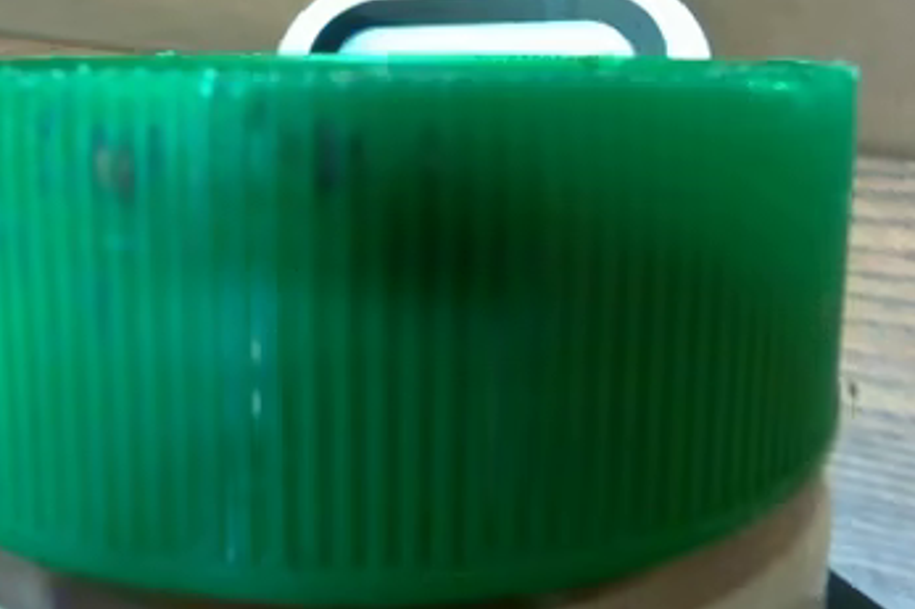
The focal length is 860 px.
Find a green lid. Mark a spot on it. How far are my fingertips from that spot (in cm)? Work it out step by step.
Where the fingertips would meet: pixel (377, 529), depth ≈ 9.5 cm
Green lid: pixel (362, 328), depth ≈ 5.1 cm
Forward = object depth − fingertip depth = 5.1 − 9.5 = -4.4 cm
Right of the fingertips ≈ -0.1 cm
Down from the fingertips ≈ -2.8 cm
Distance = √(forward² + right² + down²) = √((-4.4)² + (-0.1)² + (-2.8)²) = 5.2 cm
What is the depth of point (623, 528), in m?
0.06
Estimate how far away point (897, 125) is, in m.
0.24
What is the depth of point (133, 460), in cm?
5.3
